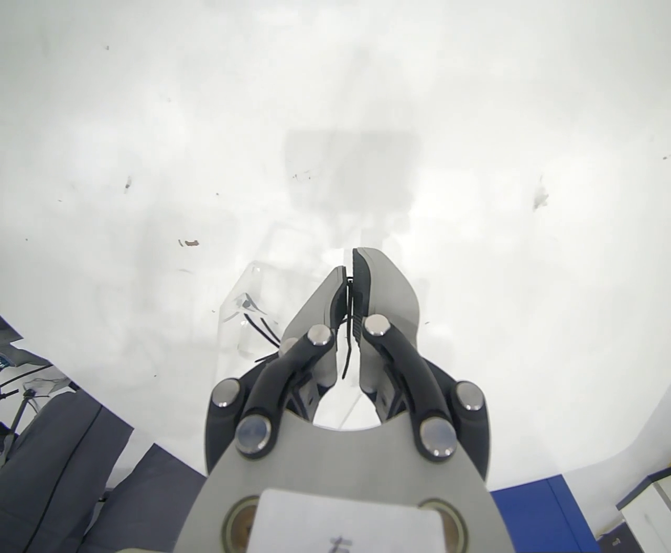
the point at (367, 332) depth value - 7.3 cm
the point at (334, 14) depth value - 9.7 cm
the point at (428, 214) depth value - 14.3 cm
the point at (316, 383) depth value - 7.5 cm
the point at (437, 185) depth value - 13.5 cm
